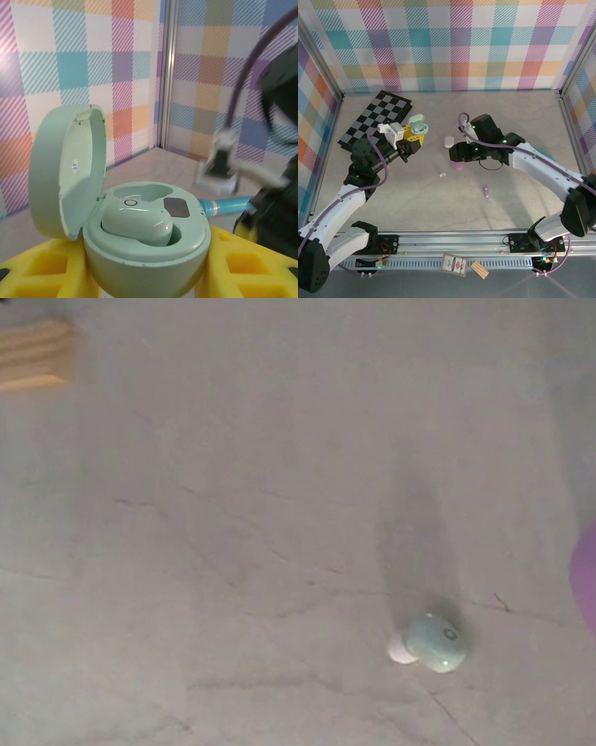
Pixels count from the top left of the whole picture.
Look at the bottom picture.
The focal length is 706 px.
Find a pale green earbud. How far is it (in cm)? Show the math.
Location: (430, 640)
Endpoints: (404, 627), (460, 665)
Span in pixels = sqrt((460 - 404)**2 + (665 - 627)**2) = 68 px
Real span ~ 2.4 cm
Distance from the camera = focal length * real span / span in pixels = 706 * 2.4 / 68 = 24.9 cm
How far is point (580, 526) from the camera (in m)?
0.222
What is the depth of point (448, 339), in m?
0.249
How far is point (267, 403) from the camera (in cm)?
29.3
